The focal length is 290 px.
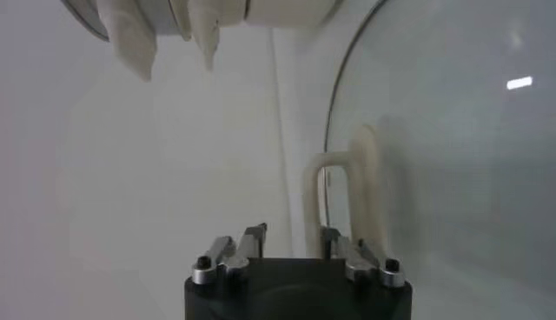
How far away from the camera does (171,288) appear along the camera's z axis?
55.0 cm

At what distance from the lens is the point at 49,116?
0.507 meters

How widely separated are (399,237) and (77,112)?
0.565m

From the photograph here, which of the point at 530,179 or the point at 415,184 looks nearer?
the point at 530,179

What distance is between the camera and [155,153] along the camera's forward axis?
0.539m

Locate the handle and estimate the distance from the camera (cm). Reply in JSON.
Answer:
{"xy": [334, 196], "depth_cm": 32.7}

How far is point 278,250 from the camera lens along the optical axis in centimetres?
58.0

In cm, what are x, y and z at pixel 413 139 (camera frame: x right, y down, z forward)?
(8.9, -1.4, 19.0)

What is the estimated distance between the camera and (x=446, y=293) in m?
0.176

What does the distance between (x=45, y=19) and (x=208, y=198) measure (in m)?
0.428

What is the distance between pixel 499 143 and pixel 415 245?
0.096 metres

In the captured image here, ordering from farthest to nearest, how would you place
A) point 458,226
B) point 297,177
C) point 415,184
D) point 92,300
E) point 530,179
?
point 92,300
point 297,177
point 415,184
point 458,226
point 530,179

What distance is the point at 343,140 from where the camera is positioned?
29.2 centimetres

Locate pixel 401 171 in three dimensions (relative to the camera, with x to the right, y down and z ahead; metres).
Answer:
(0.089, 0.008, 0.208)

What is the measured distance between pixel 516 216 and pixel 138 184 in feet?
1.811

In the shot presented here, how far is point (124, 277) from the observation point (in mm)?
536

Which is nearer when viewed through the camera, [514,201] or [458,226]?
[514,201]

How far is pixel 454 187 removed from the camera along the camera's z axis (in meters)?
0.161
